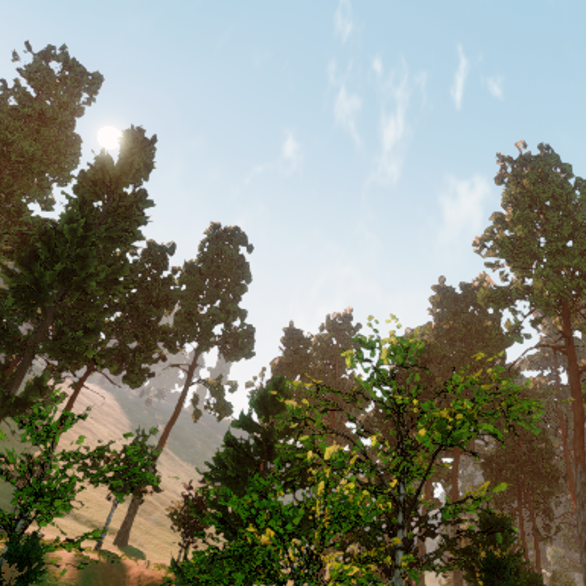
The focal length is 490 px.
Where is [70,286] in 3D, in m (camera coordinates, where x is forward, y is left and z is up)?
(39.97, 16.35, 0.75)

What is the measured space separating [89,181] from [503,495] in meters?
52.1

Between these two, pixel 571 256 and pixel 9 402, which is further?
pixel 571 256

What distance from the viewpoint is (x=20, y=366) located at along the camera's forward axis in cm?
3807

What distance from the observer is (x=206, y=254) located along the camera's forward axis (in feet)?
170

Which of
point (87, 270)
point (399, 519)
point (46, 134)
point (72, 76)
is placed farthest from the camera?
point (72, 76)

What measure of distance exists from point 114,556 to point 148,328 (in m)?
17.5

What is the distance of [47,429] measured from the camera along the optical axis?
17.9 metres

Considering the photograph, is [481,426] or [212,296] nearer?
[481,426]

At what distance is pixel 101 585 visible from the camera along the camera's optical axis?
2861 centimetres

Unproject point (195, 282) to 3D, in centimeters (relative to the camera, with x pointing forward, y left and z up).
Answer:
(4790, 876, 127)

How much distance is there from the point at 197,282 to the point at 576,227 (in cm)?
4193

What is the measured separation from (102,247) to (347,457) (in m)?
36.1

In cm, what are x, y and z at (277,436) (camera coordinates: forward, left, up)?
(2799, 59, -767)

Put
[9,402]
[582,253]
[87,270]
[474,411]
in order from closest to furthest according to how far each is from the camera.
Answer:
[474,411] < [9,402] < [87,270] < [582,253]

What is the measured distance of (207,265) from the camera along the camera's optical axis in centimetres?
5130

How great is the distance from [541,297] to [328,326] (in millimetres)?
27120

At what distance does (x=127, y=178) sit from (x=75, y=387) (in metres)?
18.0

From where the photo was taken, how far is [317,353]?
59.6 m

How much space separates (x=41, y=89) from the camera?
5295 centimetres

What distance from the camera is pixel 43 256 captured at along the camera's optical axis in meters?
38.4

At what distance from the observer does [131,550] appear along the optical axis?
139 feet
